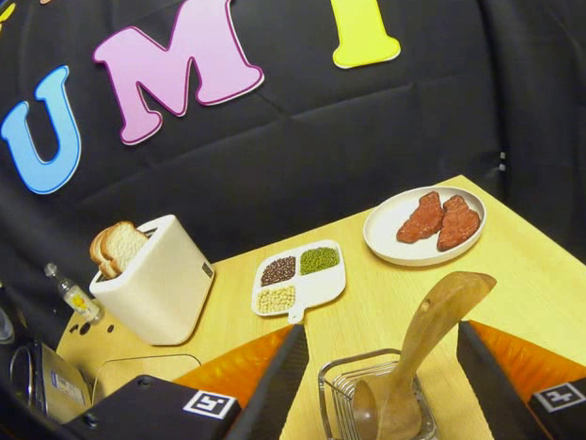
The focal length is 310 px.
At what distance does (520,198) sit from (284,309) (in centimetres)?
75.0

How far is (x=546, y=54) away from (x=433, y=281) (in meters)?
0.642

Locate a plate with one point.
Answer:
[423, 227]

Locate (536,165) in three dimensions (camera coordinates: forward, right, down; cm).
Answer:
(58.8, 62.7, -15.7)

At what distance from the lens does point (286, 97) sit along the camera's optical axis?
57.7cm

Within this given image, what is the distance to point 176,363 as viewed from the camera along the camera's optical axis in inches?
16.18

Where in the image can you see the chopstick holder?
(337, 415)

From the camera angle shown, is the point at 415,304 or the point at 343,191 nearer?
the point at 415,304

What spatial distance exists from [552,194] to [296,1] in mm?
842

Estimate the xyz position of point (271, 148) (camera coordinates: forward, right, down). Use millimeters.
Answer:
(624, -51, -168)

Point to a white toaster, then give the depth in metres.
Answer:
[155, 282], 0.428 metres

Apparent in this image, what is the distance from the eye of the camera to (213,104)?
56.9 centimetres

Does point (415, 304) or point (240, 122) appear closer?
point (415, 304)

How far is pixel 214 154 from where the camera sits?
61.7 cm

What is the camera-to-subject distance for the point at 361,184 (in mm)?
680

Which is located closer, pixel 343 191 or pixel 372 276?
pixel 372 276

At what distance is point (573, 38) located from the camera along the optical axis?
1.009 feet

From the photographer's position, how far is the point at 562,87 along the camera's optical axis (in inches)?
15.97

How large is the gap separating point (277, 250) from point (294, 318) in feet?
0.713

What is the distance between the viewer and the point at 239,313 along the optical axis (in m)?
0.466
